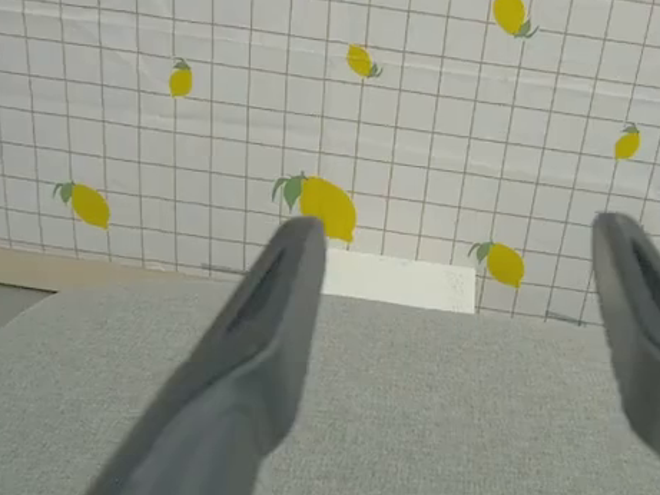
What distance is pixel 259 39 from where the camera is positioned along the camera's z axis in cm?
89.0

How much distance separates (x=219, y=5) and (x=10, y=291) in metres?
0.56

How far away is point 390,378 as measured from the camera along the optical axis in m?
0.40

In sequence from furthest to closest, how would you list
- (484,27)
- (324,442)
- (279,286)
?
(484,27), (324,442), (279,286)

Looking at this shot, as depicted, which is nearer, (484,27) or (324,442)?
(324,442)

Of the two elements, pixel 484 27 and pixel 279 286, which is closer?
pixel 279 286

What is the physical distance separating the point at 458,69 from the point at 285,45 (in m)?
0.22

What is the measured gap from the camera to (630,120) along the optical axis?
2.766 ft

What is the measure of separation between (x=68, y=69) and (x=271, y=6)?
29.0 centimetres

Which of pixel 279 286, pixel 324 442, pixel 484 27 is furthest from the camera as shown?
pixel 484 27

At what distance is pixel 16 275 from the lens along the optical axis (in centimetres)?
113.1

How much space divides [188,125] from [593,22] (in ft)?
1.77

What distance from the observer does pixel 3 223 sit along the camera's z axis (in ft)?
3.58

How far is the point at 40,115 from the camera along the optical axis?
998mm

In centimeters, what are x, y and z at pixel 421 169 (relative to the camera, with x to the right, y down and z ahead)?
(12.0, -10.6, 92.7)

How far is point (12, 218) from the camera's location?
1.08m

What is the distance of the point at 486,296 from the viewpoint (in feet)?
3.24

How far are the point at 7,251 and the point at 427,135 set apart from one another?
65.0cm

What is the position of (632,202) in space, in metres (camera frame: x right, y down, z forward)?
(0.396, -0.060, 0.887)

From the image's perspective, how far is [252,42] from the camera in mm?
893

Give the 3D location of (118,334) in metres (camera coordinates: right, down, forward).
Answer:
(-0.126, 0.050, 0.447)

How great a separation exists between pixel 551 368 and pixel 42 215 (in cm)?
86.2
